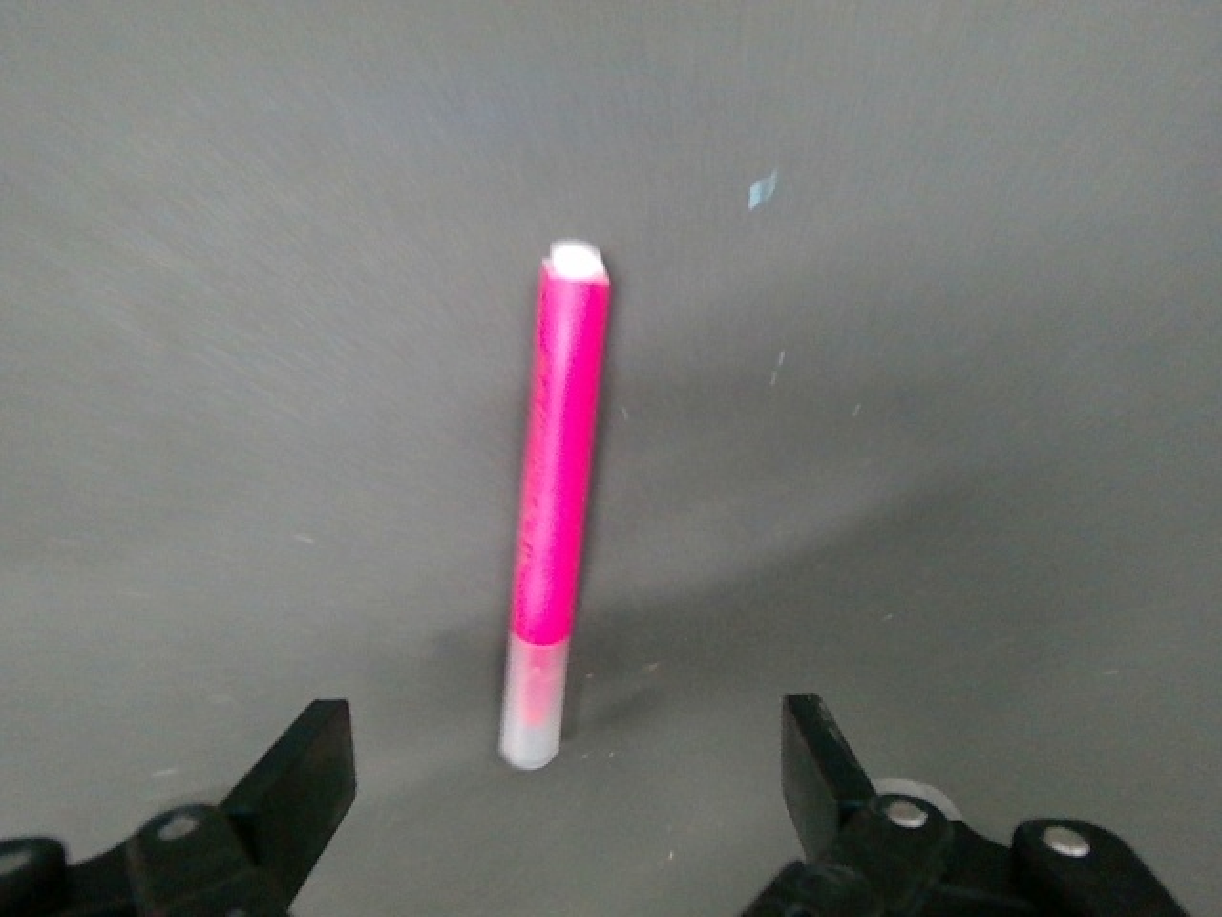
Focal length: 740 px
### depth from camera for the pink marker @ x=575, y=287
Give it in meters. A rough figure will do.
0.18m.

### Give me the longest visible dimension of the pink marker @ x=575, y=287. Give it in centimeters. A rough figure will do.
14cm.

